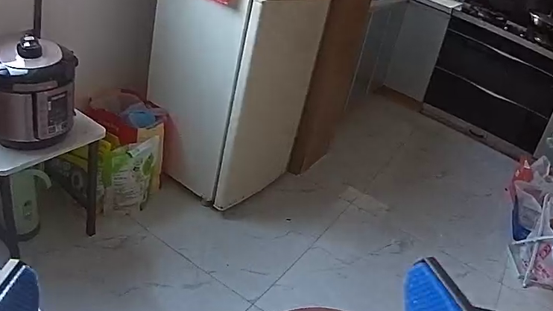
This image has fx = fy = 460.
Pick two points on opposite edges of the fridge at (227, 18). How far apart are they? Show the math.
Actual size ≈ 64.8 cm
Endpoints: (157, 0), (320, 42)
Size in the image = √((320 − 157)² + (42 − 0)²) = 168 px
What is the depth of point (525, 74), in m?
2.547
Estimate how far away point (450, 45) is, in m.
2.828
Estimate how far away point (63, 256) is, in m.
1.465
